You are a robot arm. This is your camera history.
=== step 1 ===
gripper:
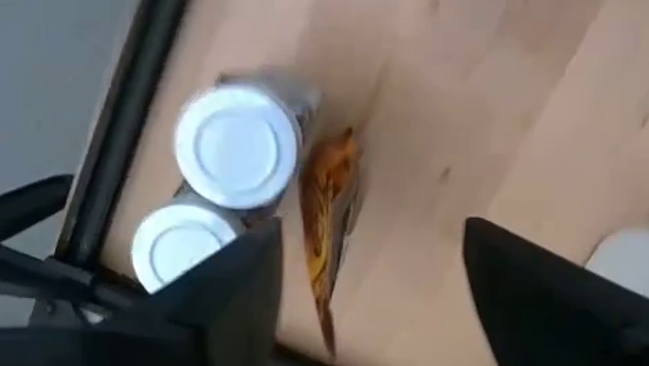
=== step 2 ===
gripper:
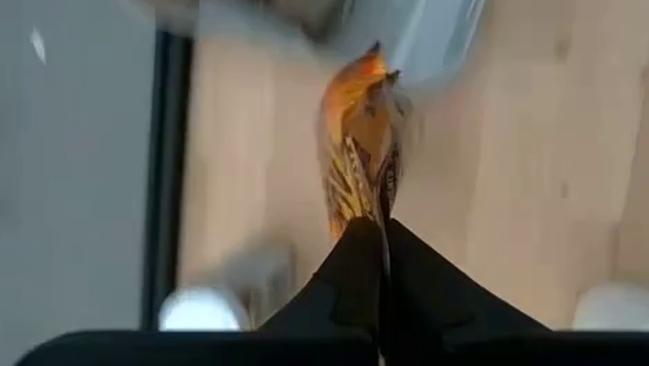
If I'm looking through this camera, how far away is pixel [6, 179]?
1345 millimeters.
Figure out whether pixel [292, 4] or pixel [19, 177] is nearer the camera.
Pixel [292, 4].
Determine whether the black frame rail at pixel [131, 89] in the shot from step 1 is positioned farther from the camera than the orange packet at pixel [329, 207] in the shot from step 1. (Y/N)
Y.
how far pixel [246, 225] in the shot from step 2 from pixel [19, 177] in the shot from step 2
1319 millimeters.
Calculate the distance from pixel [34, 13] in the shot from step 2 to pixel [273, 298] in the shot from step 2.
1375 millimeters.
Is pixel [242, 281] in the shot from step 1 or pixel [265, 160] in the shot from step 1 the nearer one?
Pixel [242, 281] in the shot from step 1.
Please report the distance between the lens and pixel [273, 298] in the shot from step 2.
275 millimeters.
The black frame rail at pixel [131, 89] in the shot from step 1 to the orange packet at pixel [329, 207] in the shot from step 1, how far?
138 millimeters.
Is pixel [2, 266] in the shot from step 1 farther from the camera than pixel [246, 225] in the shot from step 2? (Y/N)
N.
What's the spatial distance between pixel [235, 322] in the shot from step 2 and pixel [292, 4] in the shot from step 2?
193 millimeters.
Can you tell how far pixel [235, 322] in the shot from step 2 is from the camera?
223 millimeters.
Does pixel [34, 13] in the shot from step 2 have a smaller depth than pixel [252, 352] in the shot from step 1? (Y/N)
N.
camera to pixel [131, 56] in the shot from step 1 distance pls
233 millimeters.
